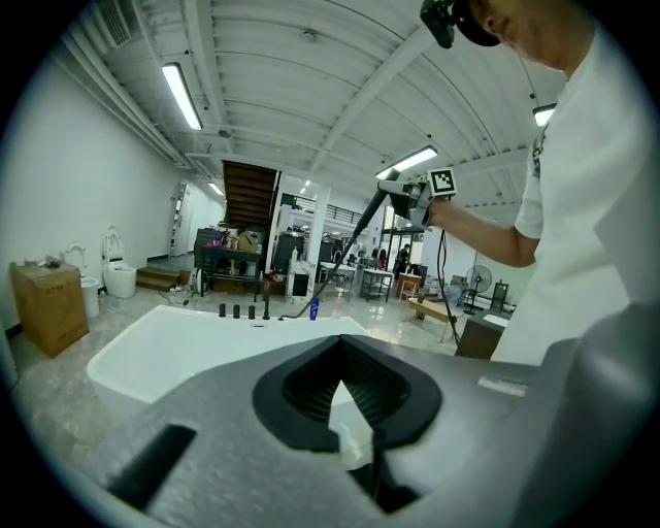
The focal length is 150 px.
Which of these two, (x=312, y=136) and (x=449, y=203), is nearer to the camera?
(x=449, y=203)

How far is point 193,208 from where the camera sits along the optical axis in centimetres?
384.2

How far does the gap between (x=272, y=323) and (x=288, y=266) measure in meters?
2.461

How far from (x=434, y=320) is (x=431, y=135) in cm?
349.8

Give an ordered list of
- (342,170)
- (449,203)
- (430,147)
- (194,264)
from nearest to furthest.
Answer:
(449,203)
(430,147)
(194,264)
(342,170)

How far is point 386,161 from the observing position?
2.563 m

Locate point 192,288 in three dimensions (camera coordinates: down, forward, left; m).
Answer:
(0.489, 2.182, 2.521)

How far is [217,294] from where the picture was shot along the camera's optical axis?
2.453 metres

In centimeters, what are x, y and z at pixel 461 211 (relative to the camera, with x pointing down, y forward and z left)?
(-12.3, 32.1, -32.0)

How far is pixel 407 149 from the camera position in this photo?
206.7 centimetres

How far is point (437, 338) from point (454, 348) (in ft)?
1.082

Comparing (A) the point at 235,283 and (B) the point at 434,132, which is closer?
(B) the point at 434,132

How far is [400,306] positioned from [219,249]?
4173mm

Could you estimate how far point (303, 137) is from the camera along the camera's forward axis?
7.245ft

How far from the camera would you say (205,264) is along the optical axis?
2.504 m

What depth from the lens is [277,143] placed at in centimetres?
242.8

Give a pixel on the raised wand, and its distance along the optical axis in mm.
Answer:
(366, 219), 422 mm

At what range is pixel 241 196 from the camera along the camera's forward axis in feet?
12.308

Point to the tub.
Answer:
(175, 345)
